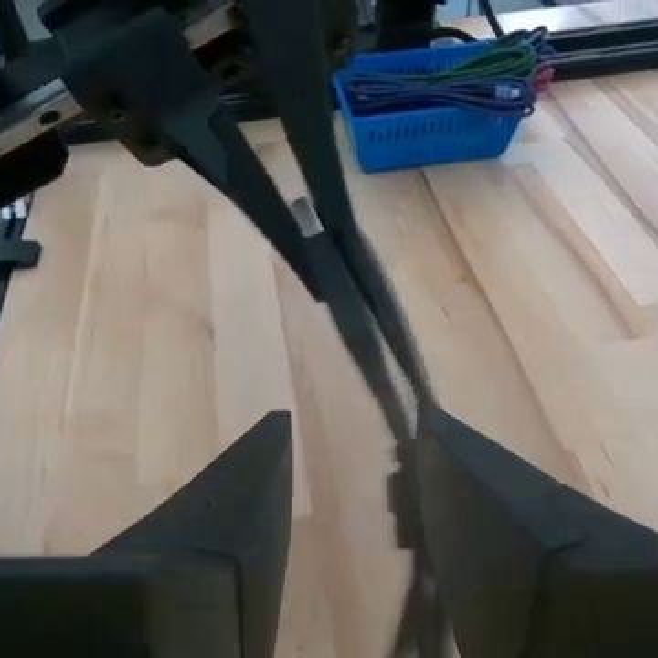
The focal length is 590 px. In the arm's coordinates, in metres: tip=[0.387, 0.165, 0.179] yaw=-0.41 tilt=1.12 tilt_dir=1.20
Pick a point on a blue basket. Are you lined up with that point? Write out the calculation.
Blue basket: pixel (419, 137)
Where the gripper would land, going straight down: below the picture
Offset right in the picture ~ 0.072 m
Offset up in the picture ~ 0.382 m
Picture right, in the arm's axes = (cos(yaw), sin(yaw)) = (cos(-0.41), sin(-0.41)) = (0.917, -0.399)
Picture up, in the arm's axes = (-sin(yaw), cos(yaw)) = (0.399, 0.917)
Move = offset right * picture right + offset up * picture up = 0.072 * (0.917, -0.399) + 0.382 * (0.399, 0.917) = (0.218, 0.322) m
Goal = tip + move = (0.387, 0.165) + (0.218, 0.322) = (0.605, 0.487) m
Length of the move = sqrt(0.218**2 + 0.322**2) = 0.389 m
Lined up (within 0.02 m)? 0.389 >= 0.02, so no
